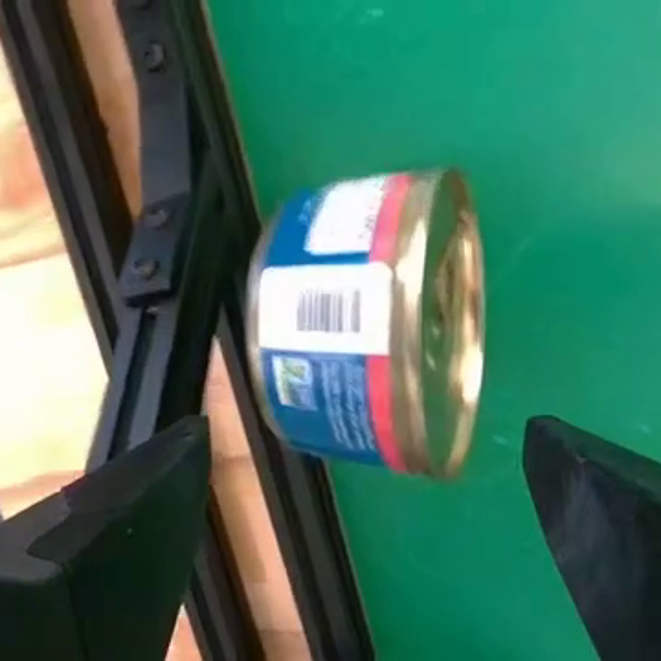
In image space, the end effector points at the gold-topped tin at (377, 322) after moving up.
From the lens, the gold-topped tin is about 13 centimetres away.
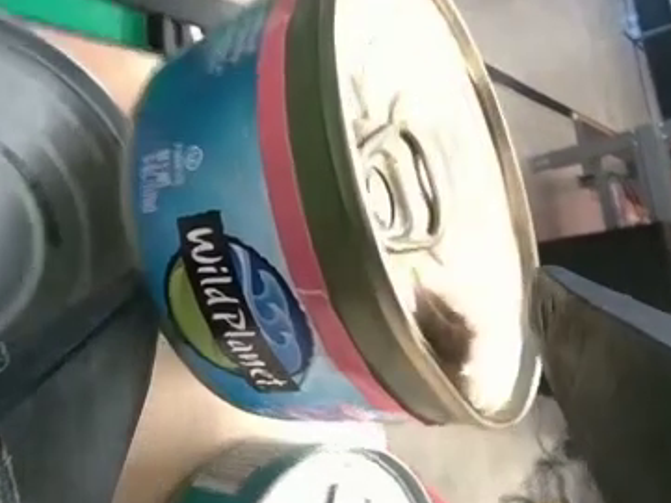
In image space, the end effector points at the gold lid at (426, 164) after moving up.
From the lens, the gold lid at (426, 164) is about 12 centimetres away.
